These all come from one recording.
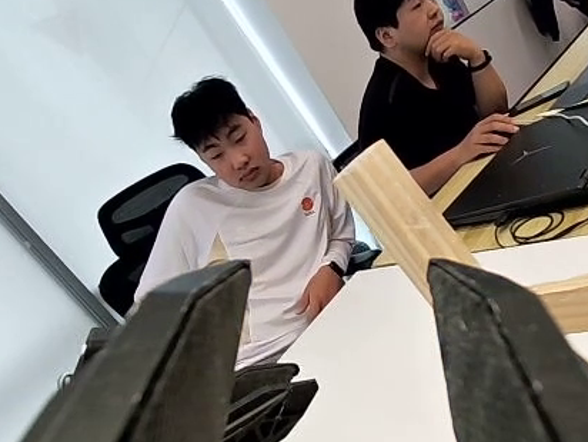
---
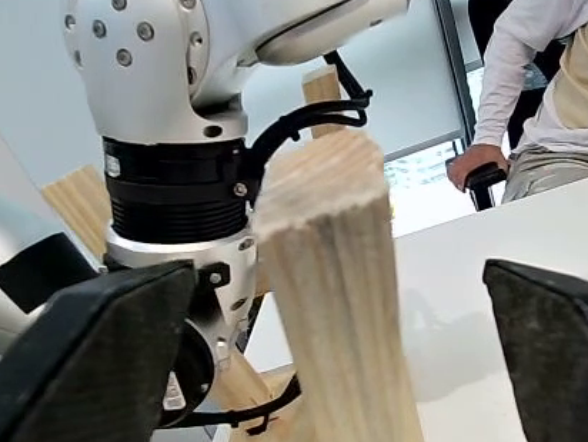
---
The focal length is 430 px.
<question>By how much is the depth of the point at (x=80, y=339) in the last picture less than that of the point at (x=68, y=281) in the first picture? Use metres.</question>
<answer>1.331</answer>
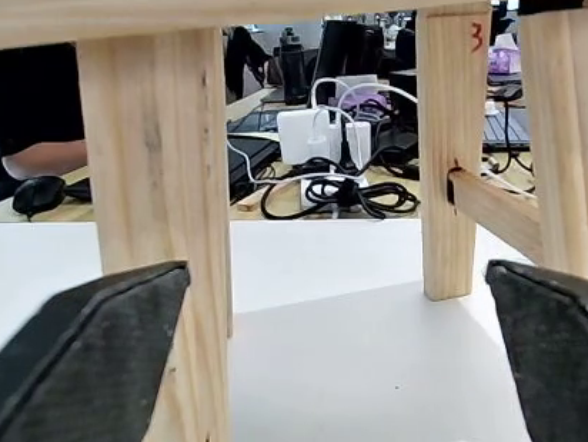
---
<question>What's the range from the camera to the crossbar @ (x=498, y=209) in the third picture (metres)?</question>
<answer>0.227</answer>
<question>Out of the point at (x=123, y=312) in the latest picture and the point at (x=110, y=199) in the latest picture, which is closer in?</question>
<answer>point at (x=123, y=312) in the latest picture</answer>
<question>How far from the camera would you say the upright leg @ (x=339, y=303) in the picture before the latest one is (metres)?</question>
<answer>0.080</answer>
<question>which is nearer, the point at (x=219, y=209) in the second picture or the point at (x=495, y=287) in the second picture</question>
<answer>point at (x=495, y=287) in the second picture</answer>
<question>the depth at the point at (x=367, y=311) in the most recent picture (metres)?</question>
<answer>0.337</answer>
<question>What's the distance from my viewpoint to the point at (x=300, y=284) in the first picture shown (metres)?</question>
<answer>1.061</answer>
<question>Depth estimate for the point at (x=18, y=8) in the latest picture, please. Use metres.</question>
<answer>0.101</answer>
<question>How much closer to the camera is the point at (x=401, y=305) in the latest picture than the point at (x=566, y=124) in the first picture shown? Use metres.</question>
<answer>0.352</answer>
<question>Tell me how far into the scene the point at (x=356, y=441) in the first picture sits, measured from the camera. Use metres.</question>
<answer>0.400</answer>
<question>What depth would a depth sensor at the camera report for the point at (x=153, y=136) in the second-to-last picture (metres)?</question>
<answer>0.184</answer>
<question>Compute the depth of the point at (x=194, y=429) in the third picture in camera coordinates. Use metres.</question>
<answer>0.139</answer>
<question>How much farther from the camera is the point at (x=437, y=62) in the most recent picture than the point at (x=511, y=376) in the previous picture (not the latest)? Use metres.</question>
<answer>0.185</answer>
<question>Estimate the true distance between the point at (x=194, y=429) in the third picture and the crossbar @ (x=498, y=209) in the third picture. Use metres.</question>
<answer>0.183</answer>
